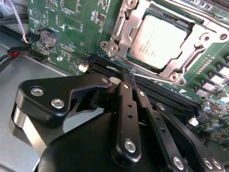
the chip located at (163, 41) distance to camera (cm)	13
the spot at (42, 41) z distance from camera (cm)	17
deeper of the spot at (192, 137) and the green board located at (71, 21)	green board located at (71, 21)
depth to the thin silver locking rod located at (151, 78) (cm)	16
